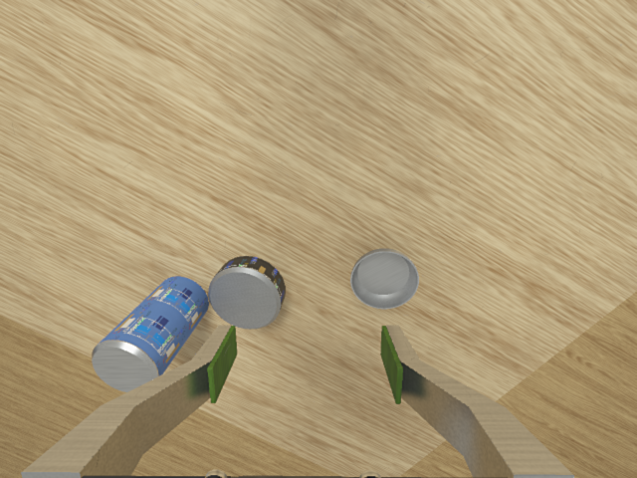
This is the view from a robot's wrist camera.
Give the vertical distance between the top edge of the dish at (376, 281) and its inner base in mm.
17
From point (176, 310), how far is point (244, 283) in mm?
79
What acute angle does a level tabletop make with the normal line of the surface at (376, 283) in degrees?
90
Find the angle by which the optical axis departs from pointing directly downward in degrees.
25
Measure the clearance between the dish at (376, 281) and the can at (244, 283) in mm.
79
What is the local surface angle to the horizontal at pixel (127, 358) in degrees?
0
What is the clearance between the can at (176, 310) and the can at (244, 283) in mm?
18
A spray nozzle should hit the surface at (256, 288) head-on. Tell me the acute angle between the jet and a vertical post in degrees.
0
